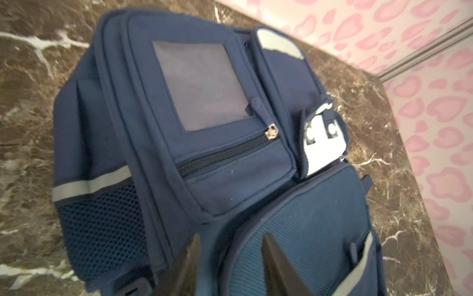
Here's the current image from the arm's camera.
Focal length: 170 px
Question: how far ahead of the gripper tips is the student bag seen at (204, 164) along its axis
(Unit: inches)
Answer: 1.9 in along the approach axis.

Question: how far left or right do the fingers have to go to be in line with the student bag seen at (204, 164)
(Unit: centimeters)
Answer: Around 1.8 cm to the left.

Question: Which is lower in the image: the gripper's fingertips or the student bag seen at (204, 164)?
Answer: In the image, the gripper's fingertips appear lower than the student bag seen at (204, 164).

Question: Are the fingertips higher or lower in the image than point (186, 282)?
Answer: The fingertips are higher in the image.

